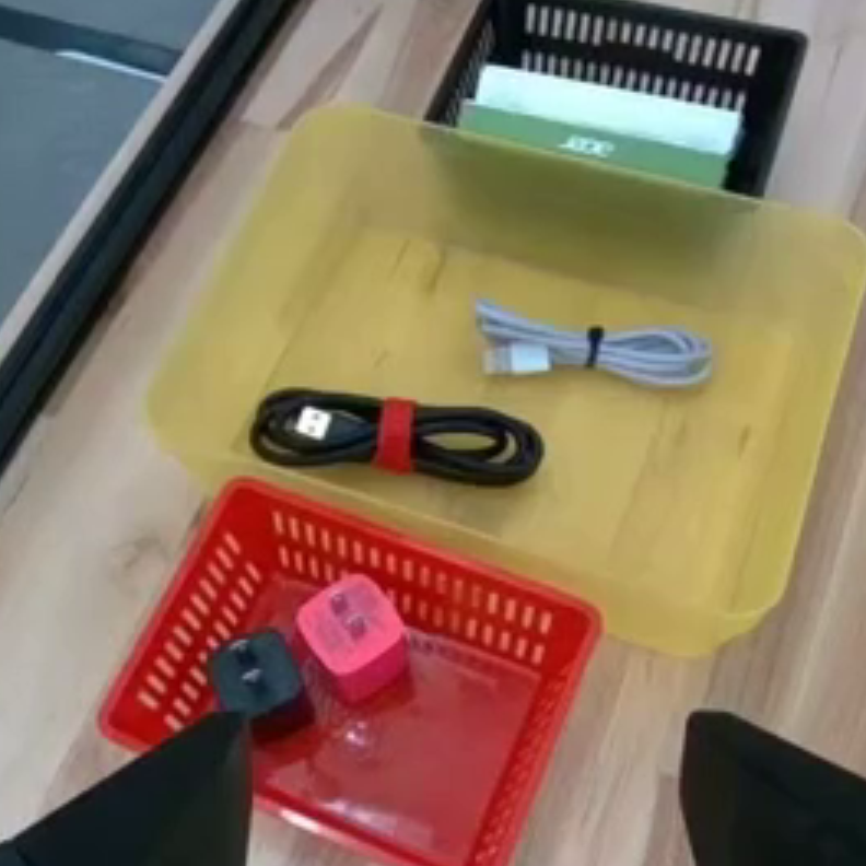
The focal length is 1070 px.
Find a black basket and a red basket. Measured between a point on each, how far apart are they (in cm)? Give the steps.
Black basket: at (585, 37), depth ≈ 52.7 cm
Red basket: at (411, 775), depth ≈ 41.7 cm
Gap in the image plane ≈ 35.9 cm
Depth gap = 52.7 - 41.7 = 11.0 cm
Distance = sqrt(gap in the image plane^2 + depth gap^2) = sqrt(35.9^2 + 11.0^2) = 37.5 cm
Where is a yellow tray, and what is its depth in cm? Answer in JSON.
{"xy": [418, 218], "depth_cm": 52.4}
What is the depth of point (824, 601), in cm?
43.8
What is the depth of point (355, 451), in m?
0.46
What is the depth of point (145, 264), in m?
0.54
